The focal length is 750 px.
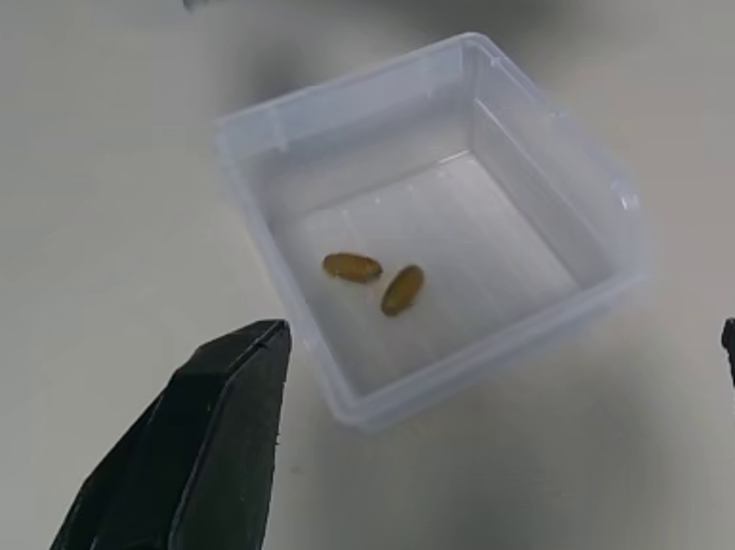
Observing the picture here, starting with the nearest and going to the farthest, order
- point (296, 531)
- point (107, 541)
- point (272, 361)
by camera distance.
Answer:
point (107, 541), point (272, 361), point (296, 531)

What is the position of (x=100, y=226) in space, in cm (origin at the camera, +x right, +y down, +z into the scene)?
(-9.2, -1.7, 27.0)

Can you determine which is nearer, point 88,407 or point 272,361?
point 272,361

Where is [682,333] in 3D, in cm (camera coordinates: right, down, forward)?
(9.8, 1.8, 22.4)

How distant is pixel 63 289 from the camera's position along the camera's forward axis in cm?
25.3

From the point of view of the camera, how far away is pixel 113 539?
0.074 m

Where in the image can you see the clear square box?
(438, 228)

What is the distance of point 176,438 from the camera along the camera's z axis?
8.7 cm

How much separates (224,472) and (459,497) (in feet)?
0.413

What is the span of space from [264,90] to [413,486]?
0.174 meters

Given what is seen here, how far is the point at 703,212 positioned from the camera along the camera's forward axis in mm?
249

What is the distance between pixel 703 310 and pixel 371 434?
0.111 meters

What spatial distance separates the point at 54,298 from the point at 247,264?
62 millimetres

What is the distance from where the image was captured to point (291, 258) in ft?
0.847

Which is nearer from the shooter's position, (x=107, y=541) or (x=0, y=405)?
(x=107, y=541)

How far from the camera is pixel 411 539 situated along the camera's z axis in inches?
7.78

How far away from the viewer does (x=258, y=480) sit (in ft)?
0.348

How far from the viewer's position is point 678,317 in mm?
227
